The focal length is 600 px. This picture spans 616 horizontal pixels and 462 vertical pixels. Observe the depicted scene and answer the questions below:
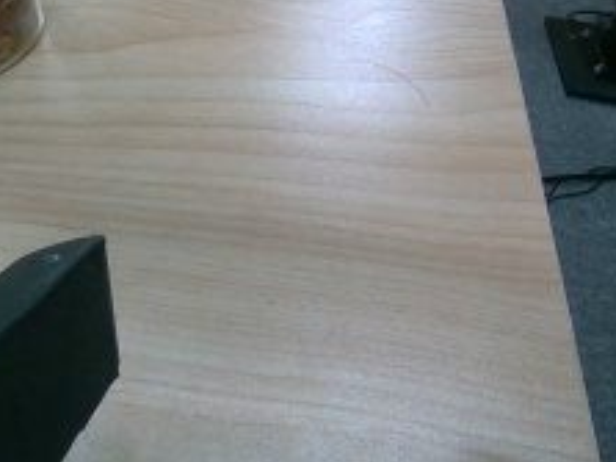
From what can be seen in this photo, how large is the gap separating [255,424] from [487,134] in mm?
106

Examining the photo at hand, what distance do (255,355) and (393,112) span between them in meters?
0.086

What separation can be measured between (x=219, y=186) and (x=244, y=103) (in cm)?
3.2

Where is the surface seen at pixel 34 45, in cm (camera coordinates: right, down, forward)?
(-7.8, -5.3, 17.3)

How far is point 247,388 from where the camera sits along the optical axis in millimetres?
117

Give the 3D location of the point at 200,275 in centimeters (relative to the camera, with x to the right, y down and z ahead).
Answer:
(-2.3, 1.0, 13.2)

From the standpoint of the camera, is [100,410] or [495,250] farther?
[495,250]

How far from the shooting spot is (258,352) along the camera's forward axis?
0.401 ft

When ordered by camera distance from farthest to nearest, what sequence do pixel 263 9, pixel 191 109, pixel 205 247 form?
1. pixel 263 9
2. pixel 191 109
3. pixel 205 247

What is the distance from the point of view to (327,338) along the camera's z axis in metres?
0.126

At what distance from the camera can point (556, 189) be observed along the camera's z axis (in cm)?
110.3

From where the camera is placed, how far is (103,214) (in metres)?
0.139

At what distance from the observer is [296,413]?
11.5 centimetres

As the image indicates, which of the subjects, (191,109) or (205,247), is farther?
(191,109)

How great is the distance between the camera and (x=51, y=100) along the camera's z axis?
16.0 cm

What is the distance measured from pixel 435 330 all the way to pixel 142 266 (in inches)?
2.56

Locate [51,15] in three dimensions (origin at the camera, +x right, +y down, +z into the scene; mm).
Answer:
(-78, -65, 183)

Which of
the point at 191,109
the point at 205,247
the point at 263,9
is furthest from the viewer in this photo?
the point at 263,9

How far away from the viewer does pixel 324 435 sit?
11.3 cm

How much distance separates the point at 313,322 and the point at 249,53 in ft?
0.304

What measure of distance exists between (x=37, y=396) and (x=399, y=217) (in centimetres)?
9.7

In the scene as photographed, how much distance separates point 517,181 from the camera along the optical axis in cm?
16.1
